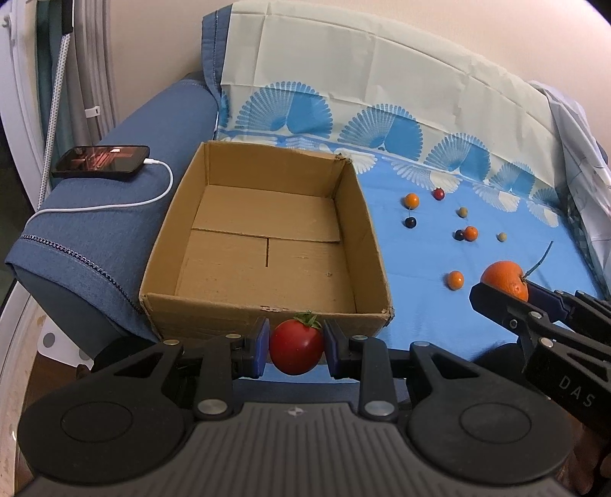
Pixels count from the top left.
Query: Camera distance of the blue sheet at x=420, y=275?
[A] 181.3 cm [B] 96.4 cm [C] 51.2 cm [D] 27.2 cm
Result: [C] 51.2 cm
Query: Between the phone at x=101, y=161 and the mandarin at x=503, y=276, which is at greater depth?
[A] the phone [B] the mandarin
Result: [A] the phone
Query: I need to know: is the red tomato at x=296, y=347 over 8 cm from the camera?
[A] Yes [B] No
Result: [A] Yes
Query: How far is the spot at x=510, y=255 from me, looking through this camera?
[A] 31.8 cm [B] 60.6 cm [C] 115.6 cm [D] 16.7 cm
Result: [B] 60.6 cm
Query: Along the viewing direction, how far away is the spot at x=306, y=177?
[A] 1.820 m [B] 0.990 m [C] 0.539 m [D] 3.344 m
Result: [C] 0.539 m
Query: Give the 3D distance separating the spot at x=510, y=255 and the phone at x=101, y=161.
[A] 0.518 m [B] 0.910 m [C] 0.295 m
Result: [B] 0.910 m
